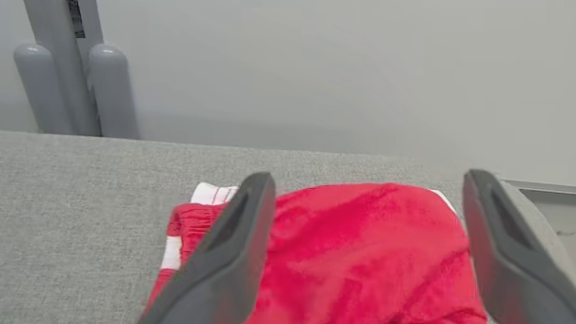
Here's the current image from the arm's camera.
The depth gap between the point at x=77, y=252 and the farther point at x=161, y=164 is 0.057 metres.
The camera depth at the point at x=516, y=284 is 0.072 metres.
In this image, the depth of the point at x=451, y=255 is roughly 0.228 metres.
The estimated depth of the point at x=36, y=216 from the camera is 0.274 metres.
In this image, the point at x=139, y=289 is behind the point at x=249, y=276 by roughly 0.160 metres.
